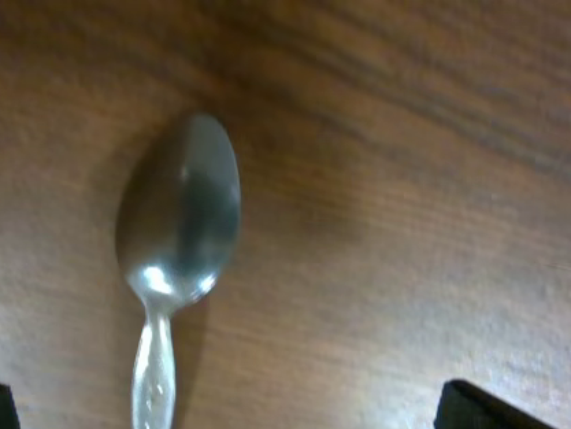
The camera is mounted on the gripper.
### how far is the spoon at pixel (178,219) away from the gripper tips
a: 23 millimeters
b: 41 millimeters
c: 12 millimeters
b

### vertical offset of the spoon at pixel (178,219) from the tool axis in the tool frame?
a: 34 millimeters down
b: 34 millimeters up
b

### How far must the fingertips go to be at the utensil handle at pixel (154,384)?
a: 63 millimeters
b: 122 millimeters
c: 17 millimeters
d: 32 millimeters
d

